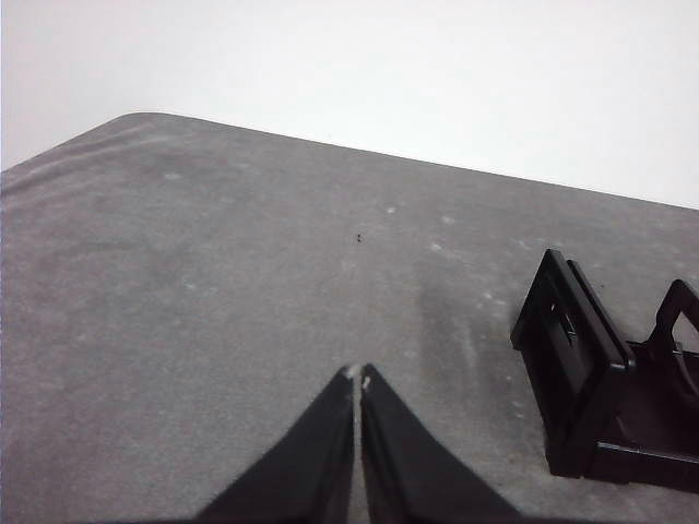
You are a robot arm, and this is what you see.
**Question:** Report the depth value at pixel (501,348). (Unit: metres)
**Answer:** 0.361 metres from the camera.

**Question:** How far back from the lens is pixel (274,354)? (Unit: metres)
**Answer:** Estimated at 0.318 metres.

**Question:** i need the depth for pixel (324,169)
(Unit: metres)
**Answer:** Pixel (324,169) sits about 0.628 metres away.

